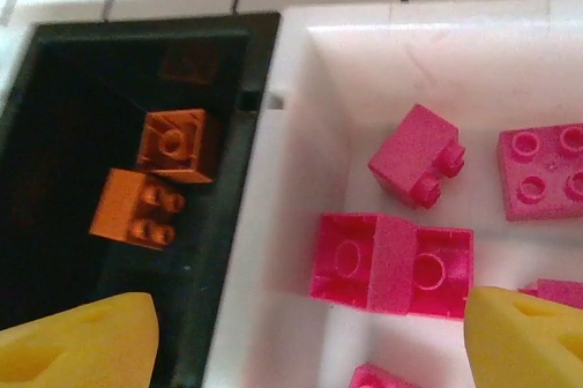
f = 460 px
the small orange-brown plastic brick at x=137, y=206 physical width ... 3.3cm
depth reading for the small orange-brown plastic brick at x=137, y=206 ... 20.5cm
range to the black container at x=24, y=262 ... 19.1cm
